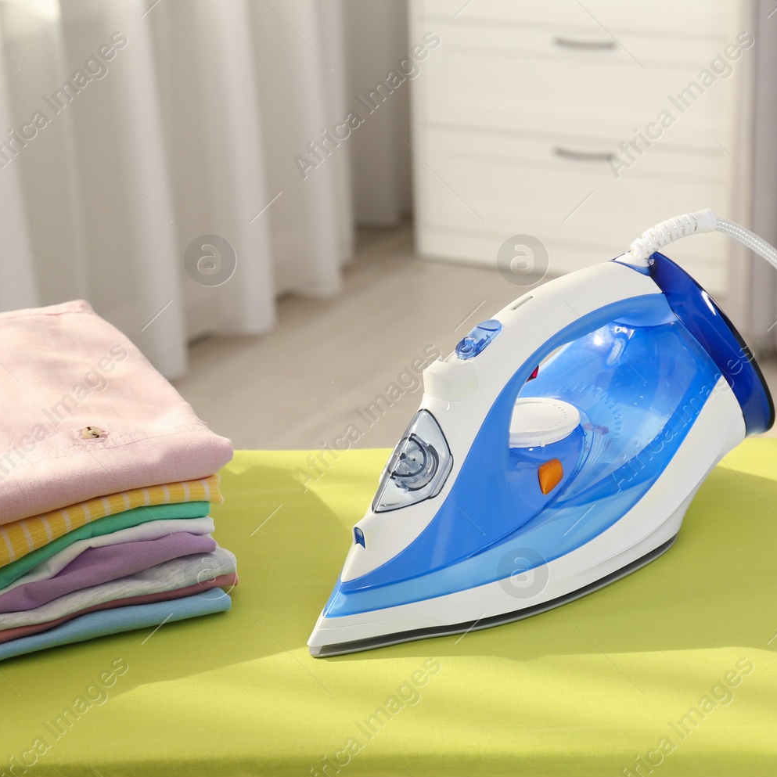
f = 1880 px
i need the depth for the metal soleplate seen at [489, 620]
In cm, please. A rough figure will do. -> about 92 centimeters
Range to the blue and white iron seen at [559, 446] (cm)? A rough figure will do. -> about 95 centimeters
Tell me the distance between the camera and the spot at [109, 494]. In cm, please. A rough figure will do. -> about 91 centimeters
